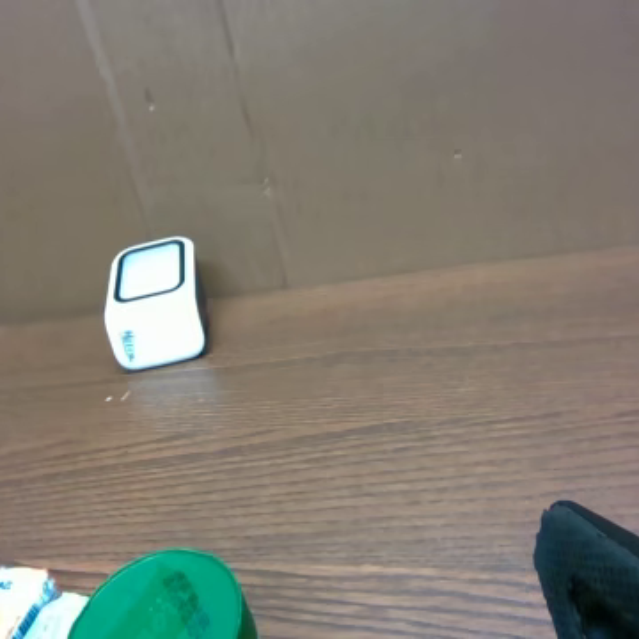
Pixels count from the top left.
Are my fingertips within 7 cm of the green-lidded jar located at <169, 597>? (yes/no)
No
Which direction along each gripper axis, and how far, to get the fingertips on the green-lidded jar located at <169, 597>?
Left: 3.4 cm; down: 10.2 cm; forward: 7.0 cm
